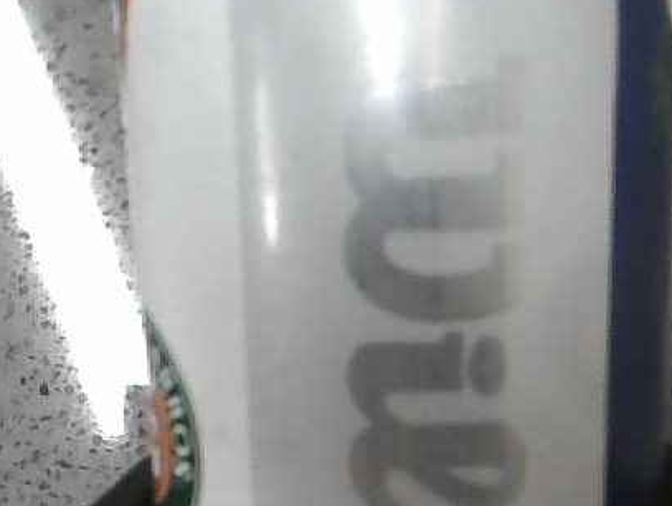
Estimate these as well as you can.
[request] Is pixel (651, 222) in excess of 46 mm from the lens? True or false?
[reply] true
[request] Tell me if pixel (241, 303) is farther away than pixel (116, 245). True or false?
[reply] false
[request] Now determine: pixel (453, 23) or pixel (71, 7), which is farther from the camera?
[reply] Pixel (71, 7) is the more distant one.
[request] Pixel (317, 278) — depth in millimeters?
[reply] Looks like 73 mm.
